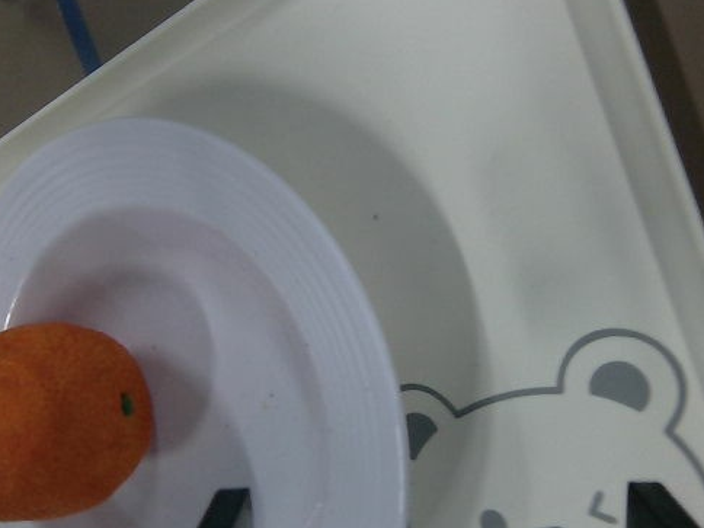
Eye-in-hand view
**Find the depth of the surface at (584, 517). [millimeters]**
200 mm

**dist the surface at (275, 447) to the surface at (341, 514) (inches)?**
1.7 in

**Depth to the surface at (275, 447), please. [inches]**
10.1 in

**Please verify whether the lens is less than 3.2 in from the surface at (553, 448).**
no

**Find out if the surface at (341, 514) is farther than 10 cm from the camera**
yes

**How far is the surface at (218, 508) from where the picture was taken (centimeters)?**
13.9 cm

